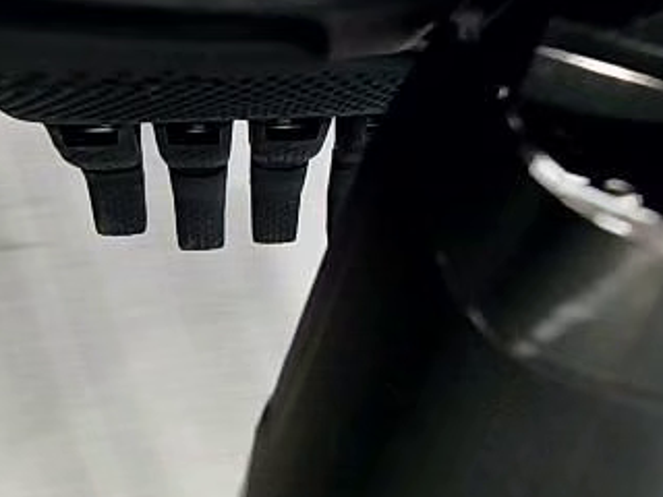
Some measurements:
* **camera range to the surface at (193, 112):** 9 centimetres
* **the surface at (371, 247) to the surface at (282, 440) straight line:** 3 centimetres
* **Distance (the surface at (351, 473), the surface at (483, 23)):** 5 centimetres
* **the surface at (351, 473) camera depth:** 7 centimetres
* **3D distance between the surface at (562, 270) and the surface at (193, 112):** 5 centimetres
